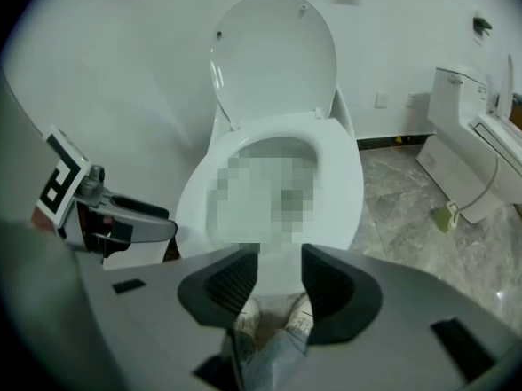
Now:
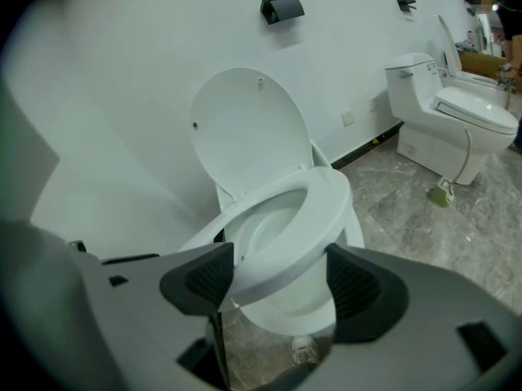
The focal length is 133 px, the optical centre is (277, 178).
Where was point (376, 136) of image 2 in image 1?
[402, 134]
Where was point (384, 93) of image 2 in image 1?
[426, 95]
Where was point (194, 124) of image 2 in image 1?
[219, 33]
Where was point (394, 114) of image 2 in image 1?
[429, 118]
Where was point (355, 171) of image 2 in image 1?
[368, 159]
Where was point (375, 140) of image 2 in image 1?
[399, 138]
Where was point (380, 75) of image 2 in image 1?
[428, 76]
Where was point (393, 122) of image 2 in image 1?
[423, 130]
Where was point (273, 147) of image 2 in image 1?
[294, 79]
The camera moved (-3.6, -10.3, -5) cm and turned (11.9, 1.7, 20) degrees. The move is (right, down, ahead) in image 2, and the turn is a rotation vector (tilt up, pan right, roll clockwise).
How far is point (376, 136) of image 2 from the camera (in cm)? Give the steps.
In image 1: (402, 134)
Lens distortion: too large to triangulate
Estimated depth: about 87.8 cm
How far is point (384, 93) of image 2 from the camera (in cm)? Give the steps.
In image 1: (426, 95)
Lens distortion: too large to triangulate
Estimated depth: about 70.3 cm
